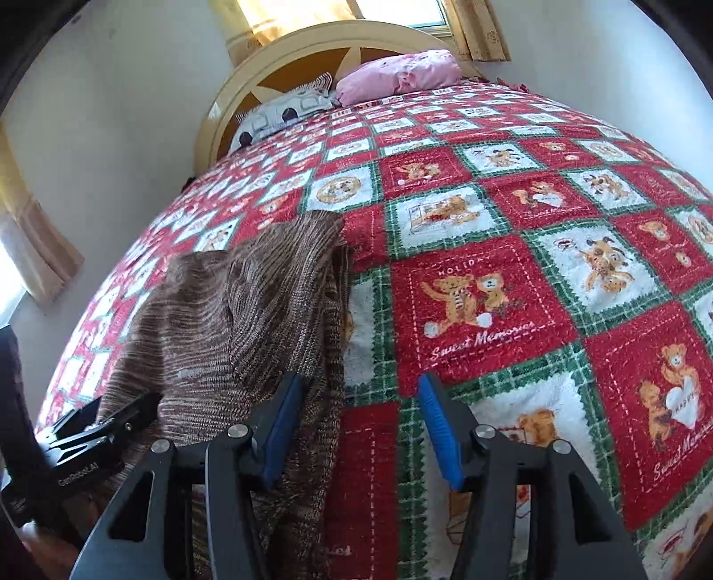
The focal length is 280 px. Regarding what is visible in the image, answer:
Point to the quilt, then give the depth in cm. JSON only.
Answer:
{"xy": [490, 304], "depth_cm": 12.8}

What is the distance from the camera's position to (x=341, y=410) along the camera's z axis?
116 mm

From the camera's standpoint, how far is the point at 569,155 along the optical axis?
21.8 cm

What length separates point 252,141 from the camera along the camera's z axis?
1.111 metres

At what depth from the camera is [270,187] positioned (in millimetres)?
403

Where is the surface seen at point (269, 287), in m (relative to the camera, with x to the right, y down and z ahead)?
(-0.051, -0.011, 0.148)

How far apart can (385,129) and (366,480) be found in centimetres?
54.6

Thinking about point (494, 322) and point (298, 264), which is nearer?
point (494, 322)

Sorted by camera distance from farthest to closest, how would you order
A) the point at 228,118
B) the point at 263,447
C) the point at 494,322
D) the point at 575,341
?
the point at 228,118
the point at 494,322
the point at 575,341
the point at 263,447

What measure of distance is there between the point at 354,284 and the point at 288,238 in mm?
58

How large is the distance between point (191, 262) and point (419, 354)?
8.27 inches

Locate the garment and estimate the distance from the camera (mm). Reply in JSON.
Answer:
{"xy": [232, 321], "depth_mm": 144}

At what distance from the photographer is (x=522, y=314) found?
117mm

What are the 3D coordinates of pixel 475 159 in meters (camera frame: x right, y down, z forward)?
(0.131, -0.167, 0.258)

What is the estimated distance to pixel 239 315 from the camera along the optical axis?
0.141 m

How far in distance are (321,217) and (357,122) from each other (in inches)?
21.28

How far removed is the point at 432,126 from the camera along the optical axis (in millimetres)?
396

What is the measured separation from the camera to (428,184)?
24.4cm

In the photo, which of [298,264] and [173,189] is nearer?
[298,264]
